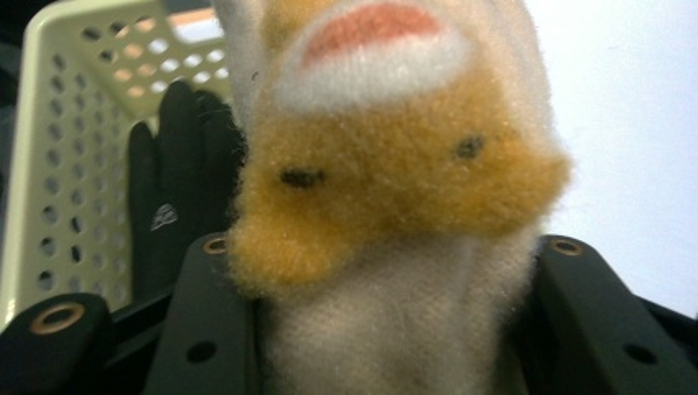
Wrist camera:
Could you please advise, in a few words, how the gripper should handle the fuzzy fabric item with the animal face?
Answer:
Grip gently, avoid snagging the fuzz.
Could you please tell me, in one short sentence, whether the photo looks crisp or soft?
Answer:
The photo looks rather soft and slightly blurry.
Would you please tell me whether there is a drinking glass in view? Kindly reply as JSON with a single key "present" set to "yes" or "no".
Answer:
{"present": "no"}
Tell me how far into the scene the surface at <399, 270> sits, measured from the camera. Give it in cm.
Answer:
6.1cm
